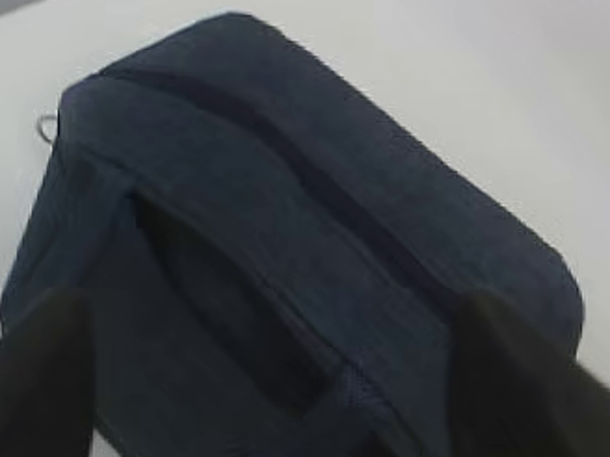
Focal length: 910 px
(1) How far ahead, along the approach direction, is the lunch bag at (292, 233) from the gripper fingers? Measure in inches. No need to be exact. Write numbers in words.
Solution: seven inches
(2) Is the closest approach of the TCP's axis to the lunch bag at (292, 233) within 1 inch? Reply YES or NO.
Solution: NO
